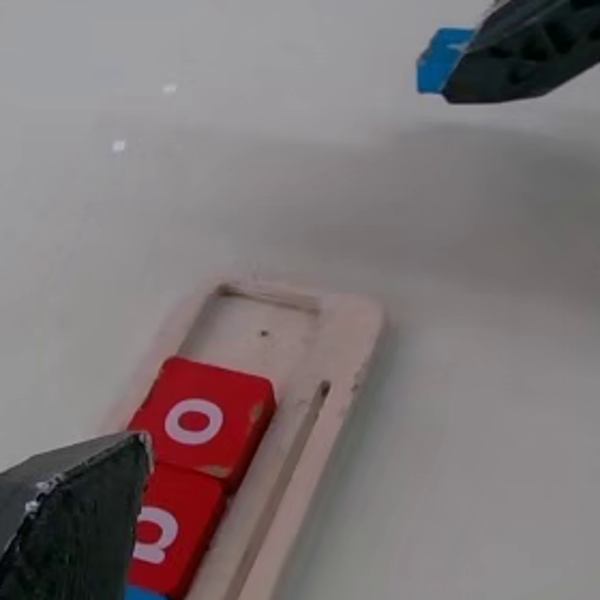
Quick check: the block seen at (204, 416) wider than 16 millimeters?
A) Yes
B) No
A
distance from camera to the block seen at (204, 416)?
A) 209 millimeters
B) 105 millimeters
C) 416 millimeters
A
